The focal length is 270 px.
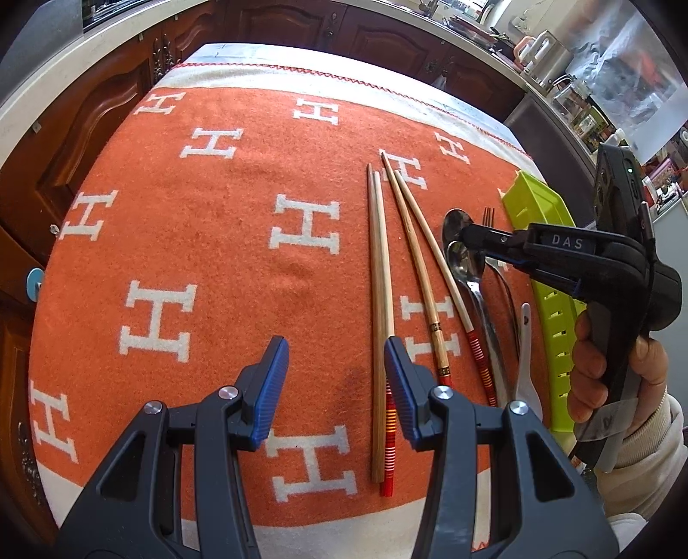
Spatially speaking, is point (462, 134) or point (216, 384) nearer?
point (216, 384)

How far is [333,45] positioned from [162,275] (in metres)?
0.864

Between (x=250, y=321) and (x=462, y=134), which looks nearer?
(x=250, y=321)

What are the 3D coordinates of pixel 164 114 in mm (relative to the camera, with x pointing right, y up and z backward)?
(-172, 156, -188)

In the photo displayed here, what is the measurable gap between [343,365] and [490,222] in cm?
21.4

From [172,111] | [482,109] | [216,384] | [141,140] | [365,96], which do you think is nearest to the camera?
[216,384]

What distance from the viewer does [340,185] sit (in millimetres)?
203

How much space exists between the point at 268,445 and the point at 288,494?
32 mm

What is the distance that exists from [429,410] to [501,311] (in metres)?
0.171

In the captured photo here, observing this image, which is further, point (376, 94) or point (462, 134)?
point (462, 134)

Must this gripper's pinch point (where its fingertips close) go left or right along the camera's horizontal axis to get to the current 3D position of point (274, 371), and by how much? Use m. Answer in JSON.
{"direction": "left", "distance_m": 0.023}

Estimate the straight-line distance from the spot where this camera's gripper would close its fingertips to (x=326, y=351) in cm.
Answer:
2.0

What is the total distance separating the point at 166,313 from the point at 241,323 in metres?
0.046

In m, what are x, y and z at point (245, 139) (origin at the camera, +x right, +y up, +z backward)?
(-0.079, 0.113, -0.198)

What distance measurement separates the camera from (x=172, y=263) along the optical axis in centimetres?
14.0

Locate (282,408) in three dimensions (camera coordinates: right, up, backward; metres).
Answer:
(-0.029, -0.074, -0.125)

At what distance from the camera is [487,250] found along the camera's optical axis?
0.185 meters

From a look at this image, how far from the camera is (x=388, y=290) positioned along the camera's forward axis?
0.168 meters

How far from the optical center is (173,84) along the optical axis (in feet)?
0.694

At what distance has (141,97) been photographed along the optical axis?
287 mm

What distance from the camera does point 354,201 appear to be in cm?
19.9

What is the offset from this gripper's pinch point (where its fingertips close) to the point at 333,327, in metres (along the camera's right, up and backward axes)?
(-0.002, 0.001, -0.023)

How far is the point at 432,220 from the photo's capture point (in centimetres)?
21.7

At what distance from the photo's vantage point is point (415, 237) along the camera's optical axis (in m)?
0.194

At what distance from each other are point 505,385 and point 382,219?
0.163 m

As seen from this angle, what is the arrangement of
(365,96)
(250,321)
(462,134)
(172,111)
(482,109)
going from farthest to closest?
(482,109), (462,134), (365,96), (172,111), (250,321)

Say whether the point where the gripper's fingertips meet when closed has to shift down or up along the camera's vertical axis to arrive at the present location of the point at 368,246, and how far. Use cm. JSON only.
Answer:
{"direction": "up", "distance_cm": 5.1}
